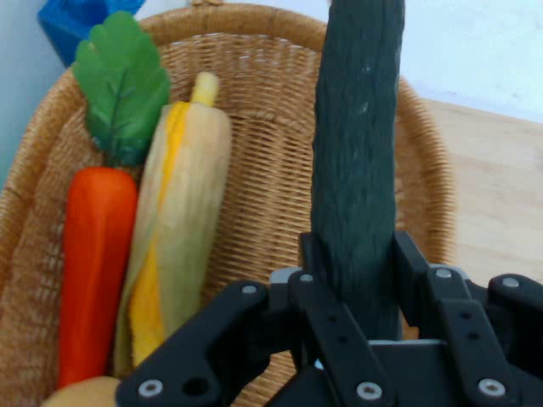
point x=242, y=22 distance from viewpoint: 0.358 meters
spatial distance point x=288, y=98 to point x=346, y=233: 0.240 meters
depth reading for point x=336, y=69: 0.183 meters
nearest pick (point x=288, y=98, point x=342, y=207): point x=342, y=207
